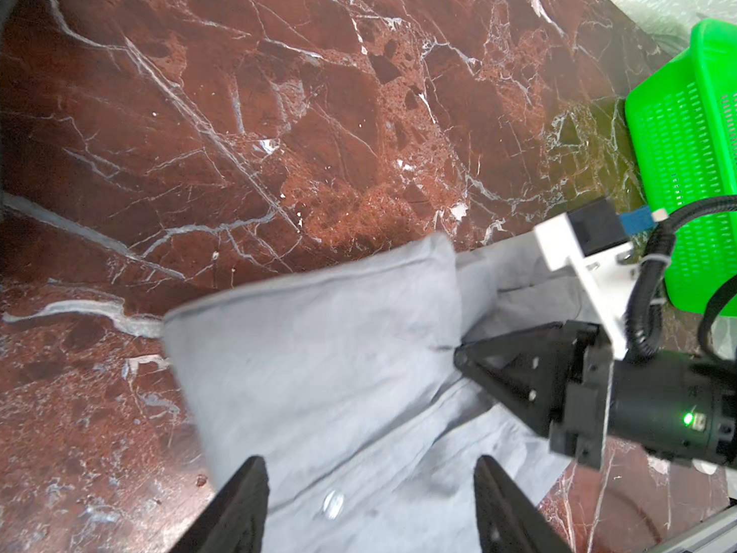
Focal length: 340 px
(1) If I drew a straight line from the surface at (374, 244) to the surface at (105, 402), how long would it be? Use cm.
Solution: approximately 19 centimetres
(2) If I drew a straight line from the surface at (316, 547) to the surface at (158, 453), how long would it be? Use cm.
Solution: approximately 10 centimetres
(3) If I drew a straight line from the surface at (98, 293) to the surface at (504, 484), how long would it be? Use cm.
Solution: approximately 21 centimetres
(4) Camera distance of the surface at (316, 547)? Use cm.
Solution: approximately 19 centimetres
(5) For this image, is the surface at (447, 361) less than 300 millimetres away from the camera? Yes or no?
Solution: yes
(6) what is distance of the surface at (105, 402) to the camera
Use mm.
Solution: approximately 176 millimetres
